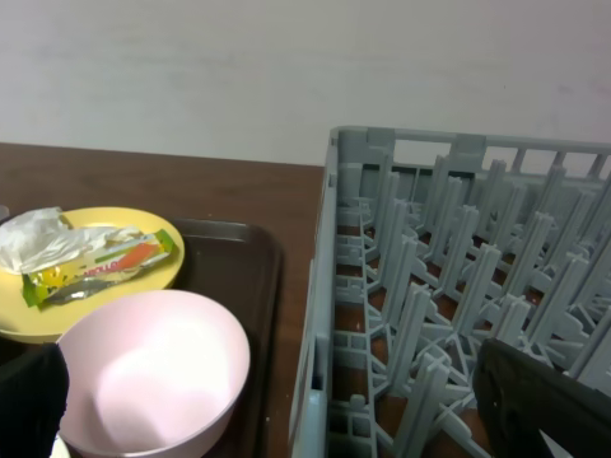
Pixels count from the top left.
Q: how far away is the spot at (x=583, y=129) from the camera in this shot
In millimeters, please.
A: I'd say 567 millimeters.
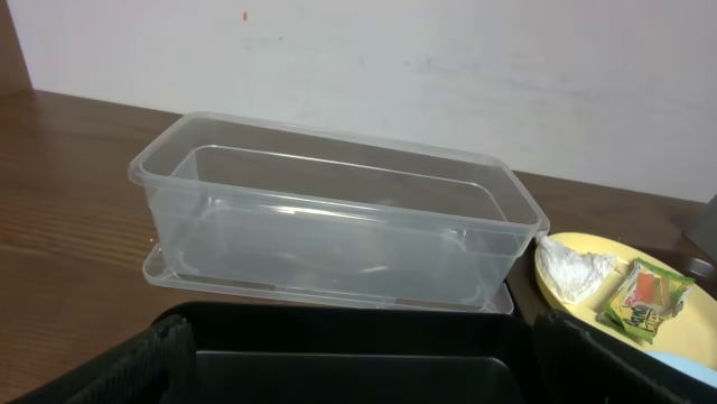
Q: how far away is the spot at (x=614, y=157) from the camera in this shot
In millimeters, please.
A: I'd say 599 millimeters.
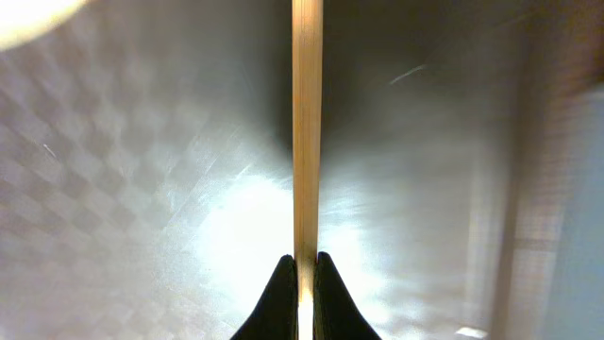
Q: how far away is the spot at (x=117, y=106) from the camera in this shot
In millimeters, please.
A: I'd say 126 millimeters.
